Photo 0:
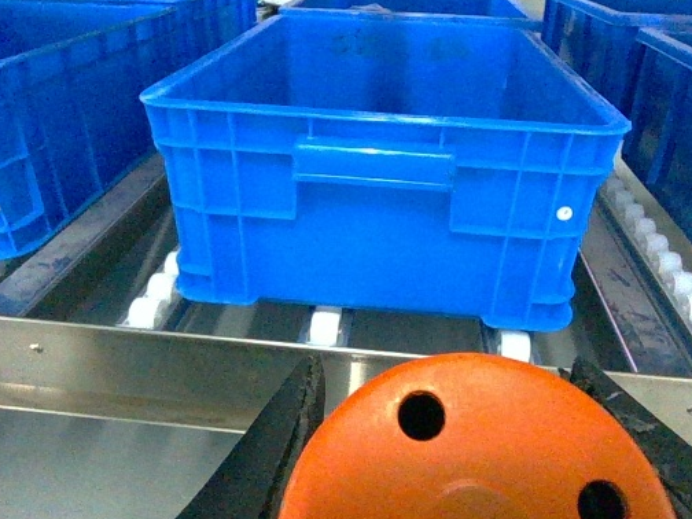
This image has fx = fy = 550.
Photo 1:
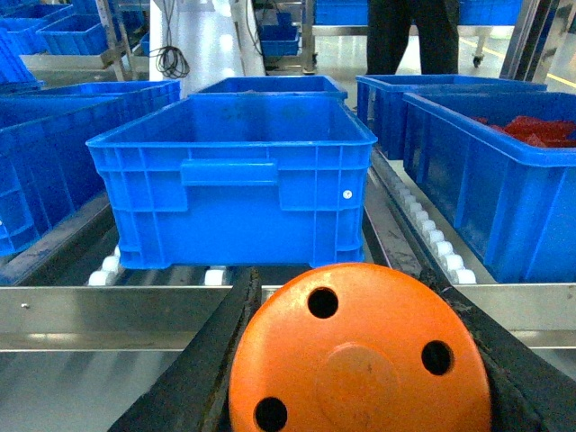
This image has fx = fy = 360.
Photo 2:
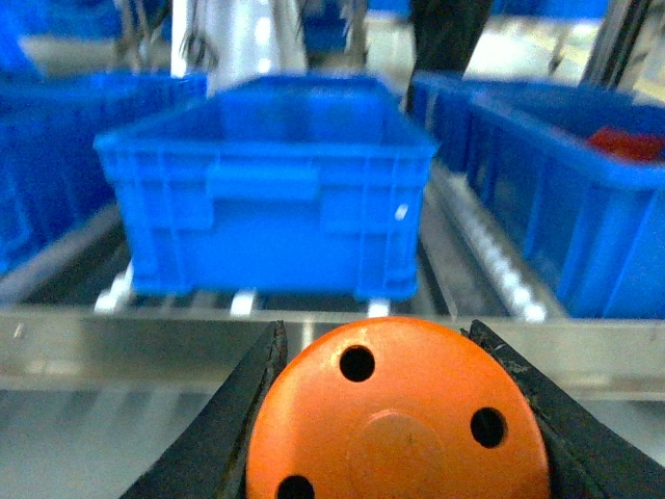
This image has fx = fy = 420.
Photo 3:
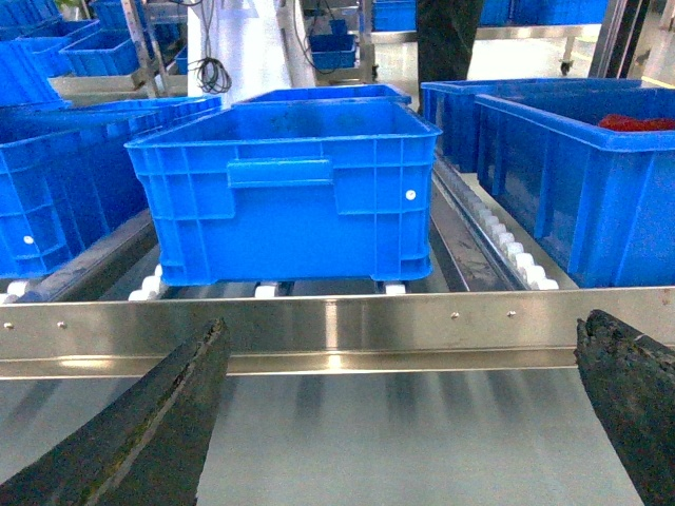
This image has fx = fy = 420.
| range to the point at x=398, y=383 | 80.7 cm |
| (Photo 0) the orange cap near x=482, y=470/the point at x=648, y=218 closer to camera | The orange cap near x=482, y=470 |
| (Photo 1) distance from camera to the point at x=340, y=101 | 74.4 cm |
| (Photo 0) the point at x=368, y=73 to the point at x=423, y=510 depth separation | 67.6 cm |
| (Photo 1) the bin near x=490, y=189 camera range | 42.7 cm |
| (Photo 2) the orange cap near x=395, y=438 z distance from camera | 6.4 cm |
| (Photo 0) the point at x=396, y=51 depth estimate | 72.7 cm |
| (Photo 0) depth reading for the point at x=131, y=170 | 65.8 cm |
